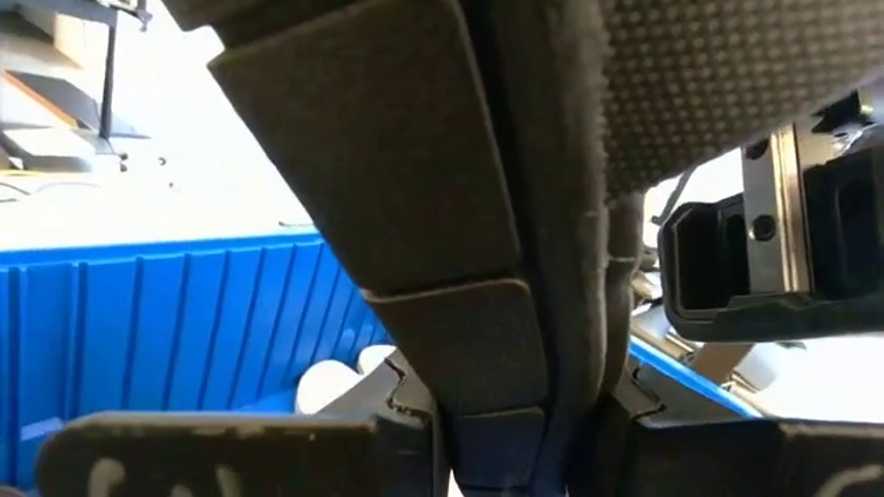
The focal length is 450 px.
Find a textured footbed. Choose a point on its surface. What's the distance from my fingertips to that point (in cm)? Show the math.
Where the fingertips would meet: at (487, 331), depth: about 11.0 cm
Textured footbed: at (731, 83), depth: about 4.4 cm
Forward = object depth - fingertip depth = 4.4 - 11.0 = -6.6 cm
Right of the fingertips: about 1.8 cm
Down from the fingertips: about -3.6 cm
Total distance = sqrt(forward^2 + right^2 + down^2) = sqrt((-6.6)^2 + 1.8^2 + (-3.6)^2) = 7.7 cm
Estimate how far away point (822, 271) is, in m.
0.118
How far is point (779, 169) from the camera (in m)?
0.121
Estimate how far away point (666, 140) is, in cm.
4.7
